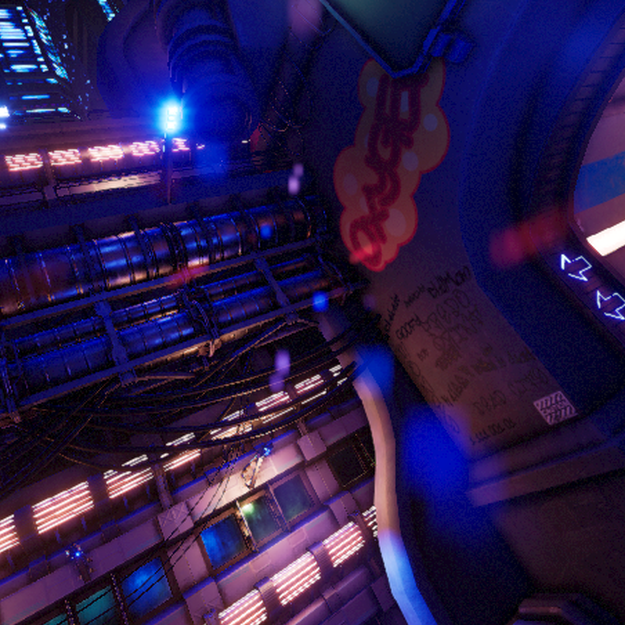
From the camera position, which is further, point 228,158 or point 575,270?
point 228,158

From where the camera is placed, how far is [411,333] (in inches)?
578

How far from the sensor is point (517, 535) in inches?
521

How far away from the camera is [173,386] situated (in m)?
16.4

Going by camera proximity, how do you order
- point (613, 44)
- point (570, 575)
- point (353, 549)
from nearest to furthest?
point (613, 44)
point (570, 575)
point (353, 549)

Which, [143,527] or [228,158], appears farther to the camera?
[228,158]

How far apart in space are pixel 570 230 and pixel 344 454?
11.0 m

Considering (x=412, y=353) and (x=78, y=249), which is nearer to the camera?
(x=78, y=249)

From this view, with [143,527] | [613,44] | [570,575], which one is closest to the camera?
[613,44]

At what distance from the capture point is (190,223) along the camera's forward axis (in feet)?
44.8

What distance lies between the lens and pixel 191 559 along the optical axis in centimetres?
1387

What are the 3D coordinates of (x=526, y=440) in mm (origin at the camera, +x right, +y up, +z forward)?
(5587, -3269, 12491)

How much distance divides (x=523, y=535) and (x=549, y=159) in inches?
413

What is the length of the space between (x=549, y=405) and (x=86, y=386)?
1137cm

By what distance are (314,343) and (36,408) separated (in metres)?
11.0

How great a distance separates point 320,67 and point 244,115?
3.02 meters

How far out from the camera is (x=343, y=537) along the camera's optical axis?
48.4ft

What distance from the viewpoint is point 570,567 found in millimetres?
12153

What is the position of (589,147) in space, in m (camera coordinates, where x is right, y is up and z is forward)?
(8.94, 5.42, 14.30)

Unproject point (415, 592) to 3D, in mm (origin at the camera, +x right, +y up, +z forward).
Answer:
(2493, -6813, 12015)

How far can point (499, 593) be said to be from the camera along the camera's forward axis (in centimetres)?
1293

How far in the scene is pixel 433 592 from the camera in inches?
476

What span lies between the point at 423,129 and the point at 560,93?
11.3 ft
